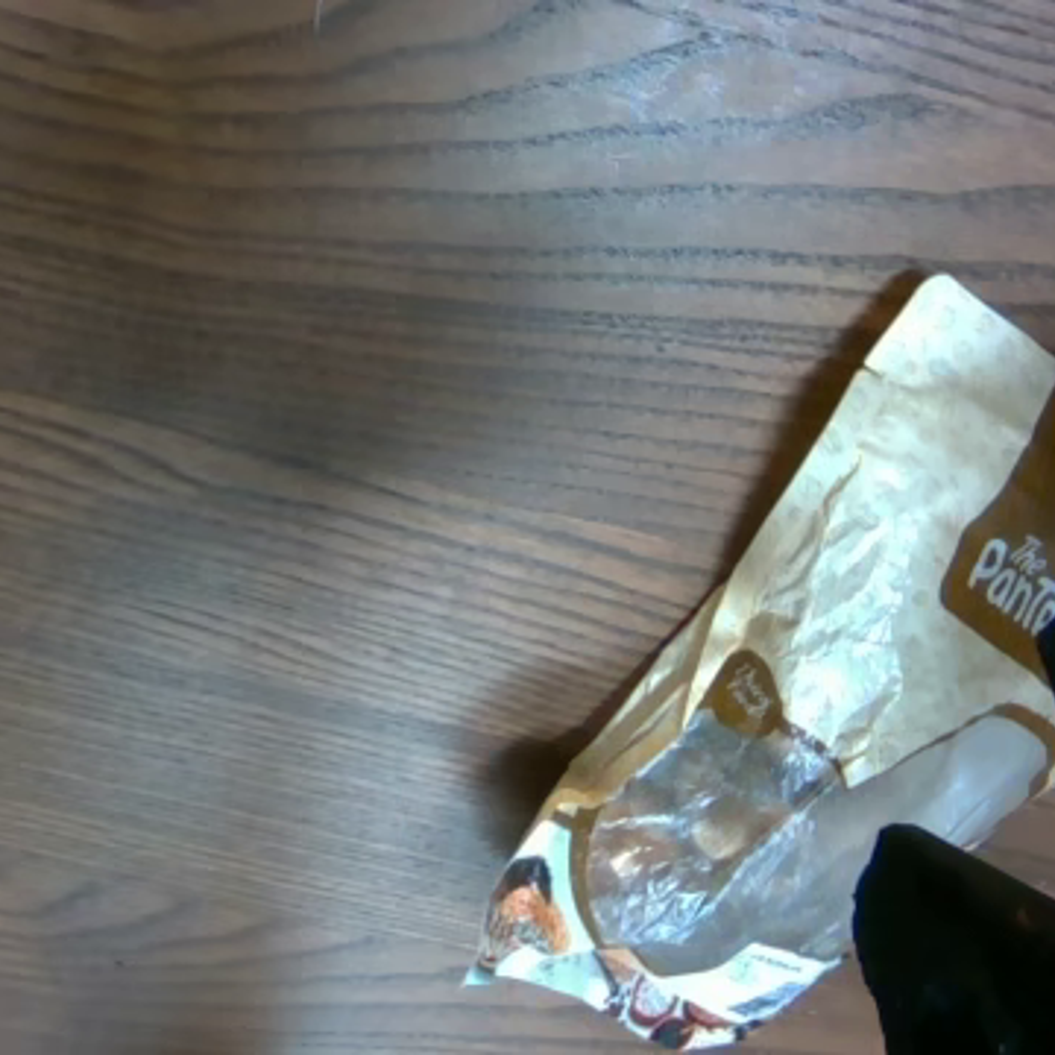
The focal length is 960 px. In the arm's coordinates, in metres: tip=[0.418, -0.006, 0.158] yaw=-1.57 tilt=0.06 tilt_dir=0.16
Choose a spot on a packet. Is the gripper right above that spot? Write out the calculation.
Packet: at (842, 713)
Going straight down, the gripper lands at: (404, 415)
Offset right in the image ~ 0.127 m
Offset up in the image ~ -0.086 m
Image right, in the arm's axes = (cos(yaw), sin(yaw)) = (cos(-1.57), sin(-1.57)) = (0.001, -1.000)
Image up, in the arm's axes = (-sin(yaw), cos(yaw)) = (1.000, 0.001)
Move = offset right * image right + offset up * image up = 0.127 * (0.001, -1.000) + (-0.086) * (1.000, 0.001) = (-0.086, -0.127) m
New position = tip + move = (0.418, -0.006) + (-0.086, -0.127) = (0.332, -0.133) m
Length of the move = sqrt((-0.086)**2 + (-0.127)**2) = 0.153 m
Lined up (within 0.02 m)? 0.153 >= 0.02, so no
